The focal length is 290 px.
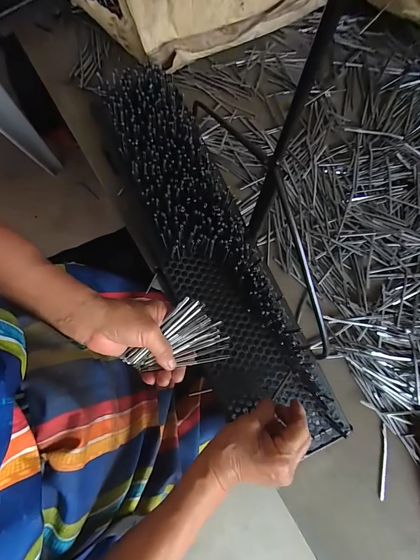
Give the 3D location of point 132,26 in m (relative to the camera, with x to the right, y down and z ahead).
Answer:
(-0.142, -0.461, 0.522)

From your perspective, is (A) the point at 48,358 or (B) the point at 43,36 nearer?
(A) the point at 48,358

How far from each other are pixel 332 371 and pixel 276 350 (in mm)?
132

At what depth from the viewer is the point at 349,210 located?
0.52 metres

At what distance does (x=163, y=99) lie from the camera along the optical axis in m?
0.42

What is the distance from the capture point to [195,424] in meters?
0.45

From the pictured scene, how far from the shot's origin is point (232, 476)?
30.8 cm

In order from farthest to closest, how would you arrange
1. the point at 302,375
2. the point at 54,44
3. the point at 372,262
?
the point at 54,44 > the point at 372,262 > the point at 302,375

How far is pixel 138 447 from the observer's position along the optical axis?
39.2 centimetres

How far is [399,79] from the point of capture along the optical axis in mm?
577

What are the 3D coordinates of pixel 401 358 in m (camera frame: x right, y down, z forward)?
(0.305, 0.124, 0.457)

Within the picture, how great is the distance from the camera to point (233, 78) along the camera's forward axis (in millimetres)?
572

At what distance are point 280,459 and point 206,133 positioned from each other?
534 mm

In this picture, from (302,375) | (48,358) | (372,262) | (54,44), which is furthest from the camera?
(54,44)

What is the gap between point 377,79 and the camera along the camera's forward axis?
0.58 m

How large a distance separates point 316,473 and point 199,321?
314mm

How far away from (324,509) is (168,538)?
27.0 centimetres

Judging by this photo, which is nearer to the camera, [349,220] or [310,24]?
[349,220]

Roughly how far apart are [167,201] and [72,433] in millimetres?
289

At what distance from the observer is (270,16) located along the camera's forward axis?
1.789 ft

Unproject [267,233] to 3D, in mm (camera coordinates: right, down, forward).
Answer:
(104, -83, 514)

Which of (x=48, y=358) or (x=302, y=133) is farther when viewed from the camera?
(x=302, y=133)

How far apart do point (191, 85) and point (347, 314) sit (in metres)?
0.53
